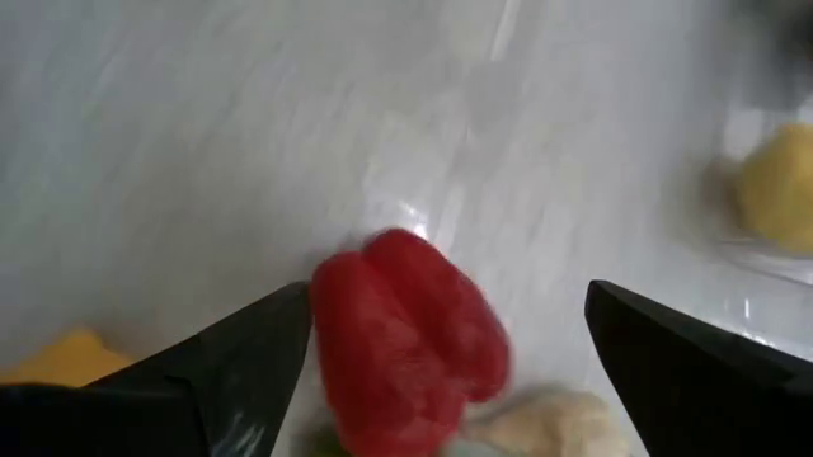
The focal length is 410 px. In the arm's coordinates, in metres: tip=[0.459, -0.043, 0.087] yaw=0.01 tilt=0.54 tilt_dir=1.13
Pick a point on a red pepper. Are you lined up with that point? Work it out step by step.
Red pepper: pixel (405, 337)
Going straight down, the gripper lands at: (417, 298)
Offset right in the picture: about -0.005 m
Offset up in the picture: about -0.012 m
Picture right, in the arm's axes = (cos(yaw), sin(yaw)) = (cos(0.01), sin(0.01)) = (1.000, 0.010)
Picture up, in the arm's axes = (-sin(yaw), cos(yaw)) = (-0.010, 1.000)
Move = offset right * picture right + offset up * picture up = -0.005 * (1.000, 0.010) + (-0.012) * (-0.010, 1.000) = (-0.005, -0.012) m
New position = tip + move = (0.459, -0.043) + (-0.005, -0.012) = (0.454, -0.055) m
Length of the move = sqrt((-0.005)^2 + (-0.012)^2) = 0.013 m
Lined up (within 0.02 m)? 0.013 < 0.02, so yes
